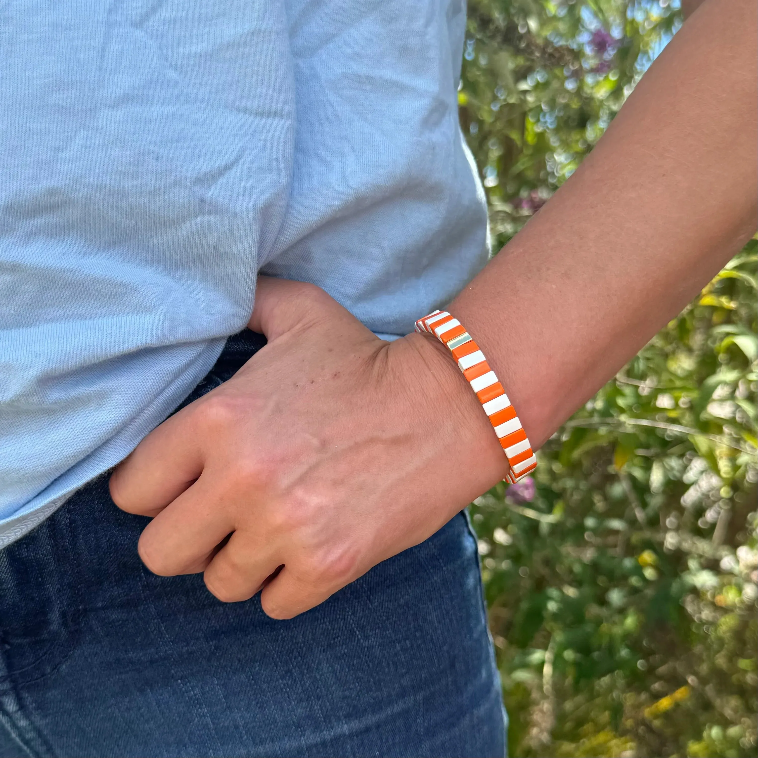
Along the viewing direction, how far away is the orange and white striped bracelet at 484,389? 330 millimetres
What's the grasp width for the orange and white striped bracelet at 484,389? 8 millimetres
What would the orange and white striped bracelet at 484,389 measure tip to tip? 62 millimetres
